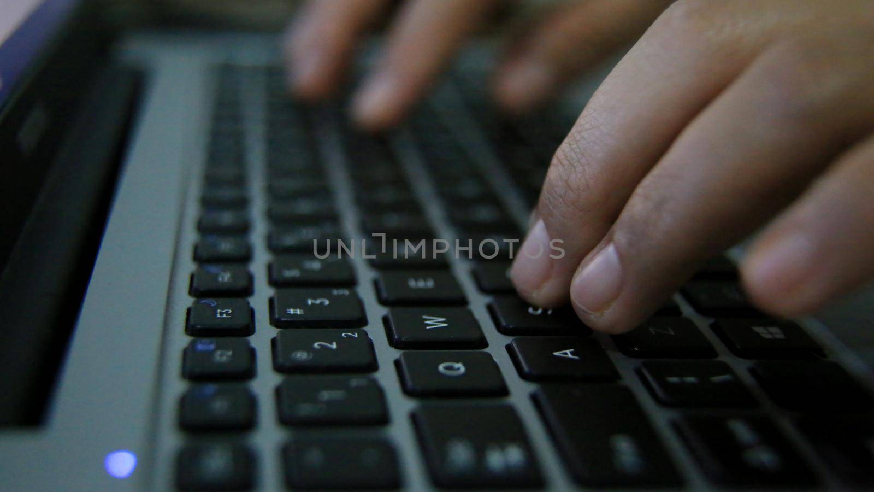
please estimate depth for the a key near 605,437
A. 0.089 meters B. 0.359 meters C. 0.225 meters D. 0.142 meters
D.
